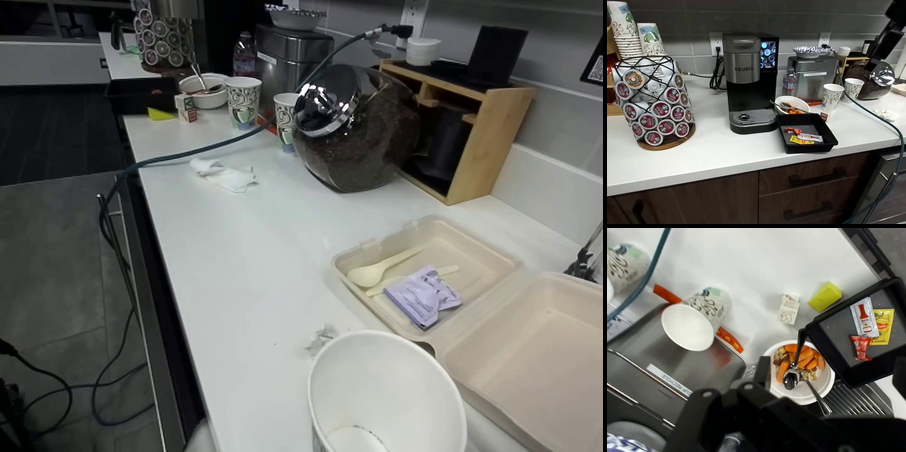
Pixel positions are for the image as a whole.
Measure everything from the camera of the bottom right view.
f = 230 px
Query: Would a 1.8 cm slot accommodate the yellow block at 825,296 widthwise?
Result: No.
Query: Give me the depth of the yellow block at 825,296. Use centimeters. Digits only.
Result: 40.7
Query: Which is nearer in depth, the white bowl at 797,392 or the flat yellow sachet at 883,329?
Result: flat yellow sachet
